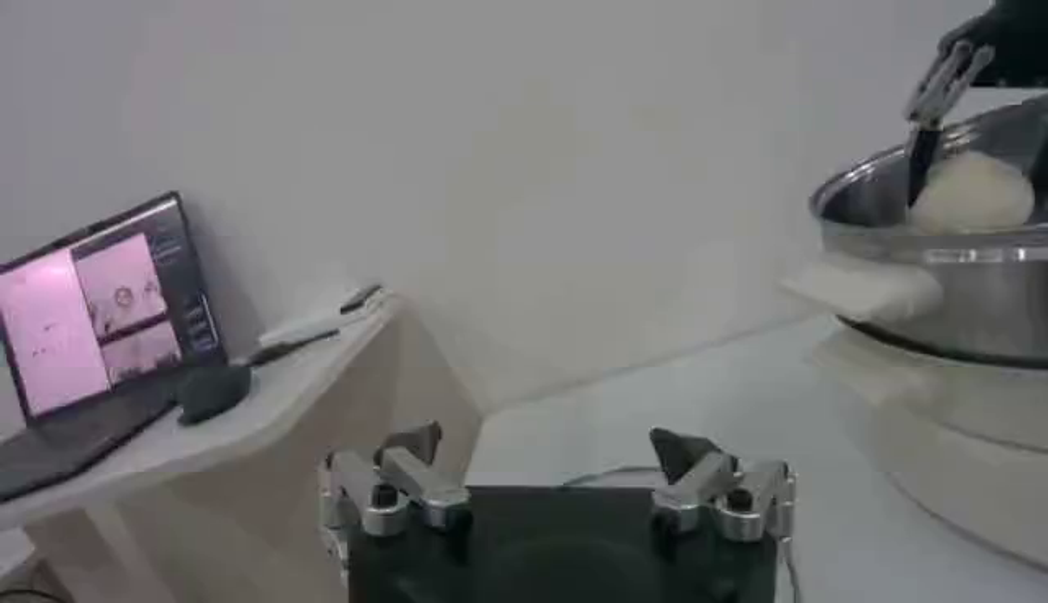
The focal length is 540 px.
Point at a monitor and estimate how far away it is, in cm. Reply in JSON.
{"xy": [107, 321], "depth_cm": 81.8}
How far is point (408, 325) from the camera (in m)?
0.799
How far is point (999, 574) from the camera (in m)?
0.328
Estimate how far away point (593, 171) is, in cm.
69.1
